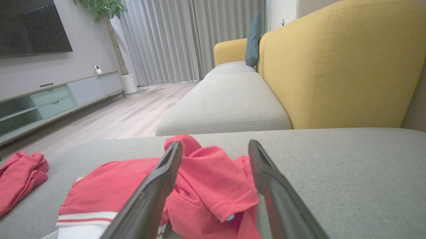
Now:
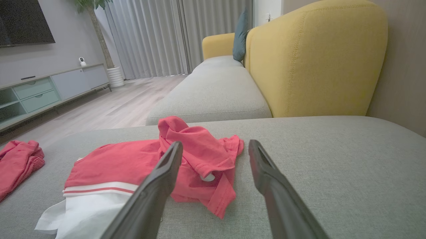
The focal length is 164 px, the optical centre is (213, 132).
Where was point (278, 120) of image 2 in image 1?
[302, 133]
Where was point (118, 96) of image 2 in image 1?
[131, 102]
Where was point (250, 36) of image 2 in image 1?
[264, 40]
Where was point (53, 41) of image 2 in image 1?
[71, 50]
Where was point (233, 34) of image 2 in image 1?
[245, 40]
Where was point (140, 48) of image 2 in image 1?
[153, 56]
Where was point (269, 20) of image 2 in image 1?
[282, 24]
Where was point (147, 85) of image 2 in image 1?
[159, 91]
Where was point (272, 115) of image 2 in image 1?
[292, 125]
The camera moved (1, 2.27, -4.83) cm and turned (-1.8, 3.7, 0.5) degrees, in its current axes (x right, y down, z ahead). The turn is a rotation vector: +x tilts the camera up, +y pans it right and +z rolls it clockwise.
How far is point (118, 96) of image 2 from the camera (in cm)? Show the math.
Match in image 1: (131, 102)
Lens distortion: small
Corrected for the turn = (131, 102) rotated by (1.8, -3.7, -0.5) degrees = (116, 96)
Parallax in x = 116 - 118 = -2 px, too small to triangulate
Estimated depth ≈ 255.2 cm
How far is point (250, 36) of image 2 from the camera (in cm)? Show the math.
Match in image 1: (264, 40)
Lens distortion: small
Corrected for the turn = (264, 40) rotated by (1.8, -3.7, -0.5) degrees = (253, 34)
Parallax in x = 253 - 250 = 3 px, too small to triangulate
Estimated depth ≈ 155.2 cm
